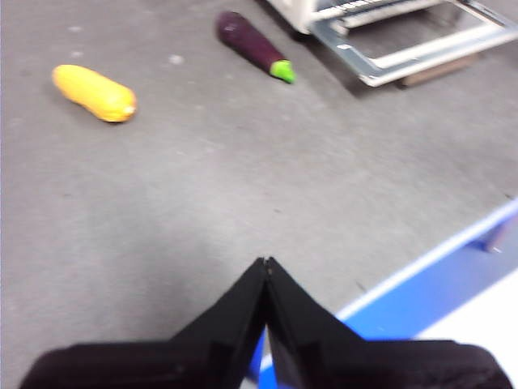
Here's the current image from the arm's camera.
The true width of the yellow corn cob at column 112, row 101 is 4.5 cm.
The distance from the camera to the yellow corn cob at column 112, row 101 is 45.0 cm.
